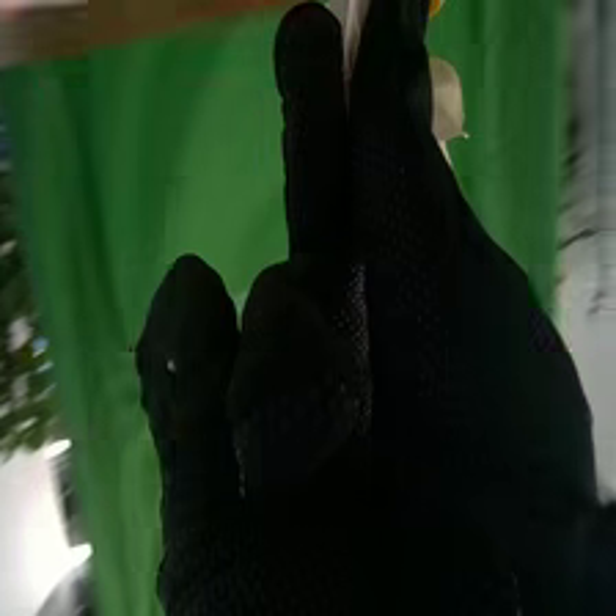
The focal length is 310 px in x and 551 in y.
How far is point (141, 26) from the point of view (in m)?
0.30
